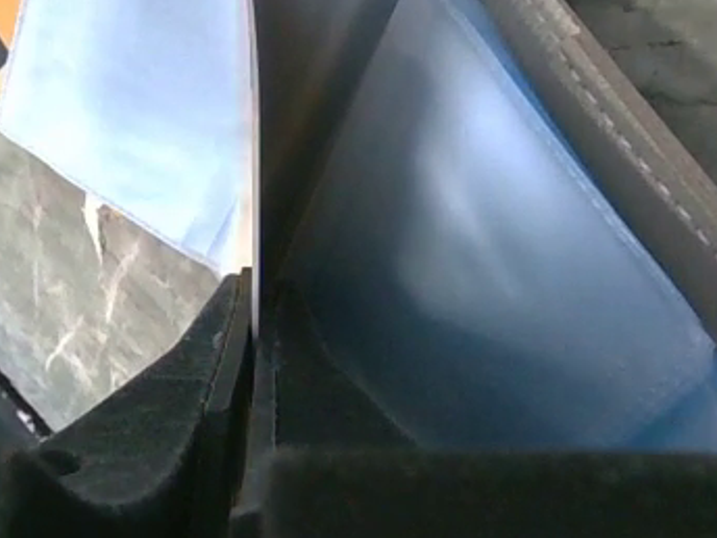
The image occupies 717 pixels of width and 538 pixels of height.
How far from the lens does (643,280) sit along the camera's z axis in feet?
0.341

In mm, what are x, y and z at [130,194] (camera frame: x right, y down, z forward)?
(-45, -15, 175)

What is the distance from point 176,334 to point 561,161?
134 mm

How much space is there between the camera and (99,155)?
0.173m

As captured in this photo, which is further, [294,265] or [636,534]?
[294,265]

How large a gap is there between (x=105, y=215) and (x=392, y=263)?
0.362 feet

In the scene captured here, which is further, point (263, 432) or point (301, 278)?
point (301, 278)

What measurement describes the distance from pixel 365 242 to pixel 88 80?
0.065 m

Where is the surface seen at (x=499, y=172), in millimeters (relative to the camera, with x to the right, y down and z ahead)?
(17, -12, 113)

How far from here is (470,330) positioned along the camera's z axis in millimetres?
123

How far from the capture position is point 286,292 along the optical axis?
5.32 inches

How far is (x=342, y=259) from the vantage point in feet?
0.464

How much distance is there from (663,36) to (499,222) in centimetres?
2.9

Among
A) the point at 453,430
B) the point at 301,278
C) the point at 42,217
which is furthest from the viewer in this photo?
the point at 42,217

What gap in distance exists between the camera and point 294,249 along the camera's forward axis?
5.87 inches

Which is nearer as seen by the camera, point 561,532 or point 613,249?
point 561,532

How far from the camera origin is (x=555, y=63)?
10.5cm

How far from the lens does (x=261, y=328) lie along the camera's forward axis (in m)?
0.118

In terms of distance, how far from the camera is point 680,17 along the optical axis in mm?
99

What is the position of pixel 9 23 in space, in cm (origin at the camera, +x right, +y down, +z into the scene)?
(-8.6, -6.0, 21.2)

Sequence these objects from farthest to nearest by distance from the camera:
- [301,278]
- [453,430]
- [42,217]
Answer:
[42,217] > [301,278] > [453,430]

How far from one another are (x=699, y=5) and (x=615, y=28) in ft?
0.034

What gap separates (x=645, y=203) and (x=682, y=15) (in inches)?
0.82
